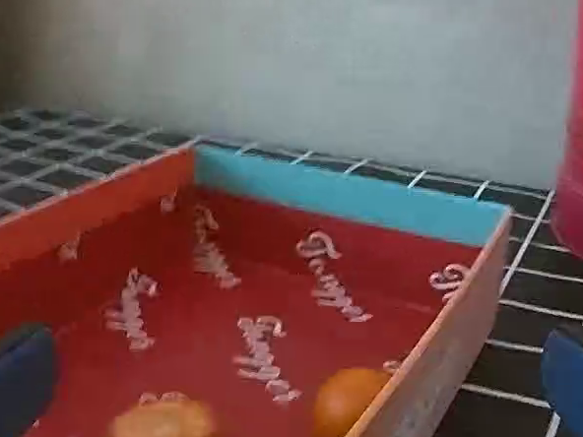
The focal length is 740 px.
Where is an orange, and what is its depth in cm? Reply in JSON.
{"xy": [345, 393], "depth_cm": 23.1}
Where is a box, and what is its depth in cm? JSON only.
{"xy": [203, 273], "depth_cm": 36.5}
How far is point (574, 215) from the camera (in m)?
0.400
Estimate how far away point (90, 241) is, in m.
0.318
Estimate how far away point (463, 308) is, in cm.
24.4
